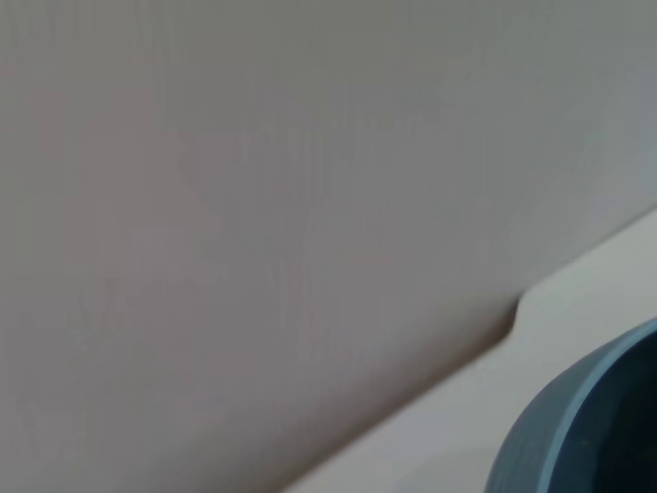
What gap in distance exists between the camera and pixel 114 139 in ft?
0.690

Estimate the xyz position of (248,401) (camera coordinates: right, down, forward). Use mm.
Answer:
(-38, 79, 327)

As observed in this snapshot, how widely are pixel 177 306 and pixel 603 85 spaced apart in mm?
284

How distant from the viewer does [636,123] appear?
17.01 inches

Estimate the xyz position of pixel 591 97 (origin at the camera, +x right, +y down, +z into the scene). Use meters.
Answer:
(0.161, -0.091, 0.377)

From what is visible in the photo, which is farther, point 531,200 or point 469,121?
point 531,200

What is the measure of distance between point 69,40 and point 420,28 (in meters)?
0.144

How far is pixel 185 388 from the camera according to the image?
294 millimetres

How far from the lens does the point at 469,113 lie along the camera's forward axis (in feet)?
1.035

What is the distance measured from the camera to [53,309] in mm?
231

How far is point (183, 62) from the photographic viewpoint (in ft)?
0.692

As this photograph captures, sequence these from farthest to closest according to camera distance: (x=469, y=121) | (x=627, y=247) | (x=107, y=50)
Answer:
1. (x=627, y=247)
2. (x=469, y=121)
3. (x=107, y=50)

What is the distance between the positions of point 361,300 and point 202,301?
103 mm

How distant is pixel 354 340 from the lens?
14.10 inches

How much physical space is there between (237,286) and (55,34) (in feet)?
0.428

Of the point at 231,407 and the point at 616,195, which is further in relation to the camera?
the point at 616,195

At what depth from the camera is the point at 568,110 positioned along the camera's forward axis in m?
0.369

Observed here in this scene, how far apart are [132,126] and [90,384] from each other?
0.112 metres

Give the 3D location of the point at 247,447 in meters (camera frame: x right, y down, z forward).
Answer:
(-0.041, 0.109, 0.347)

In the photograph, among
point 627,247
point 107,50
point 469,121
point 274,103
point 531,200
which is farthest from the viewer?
point 627,247

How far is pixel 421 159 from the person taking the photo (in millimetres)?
311

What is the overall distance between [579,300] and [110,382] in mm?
336
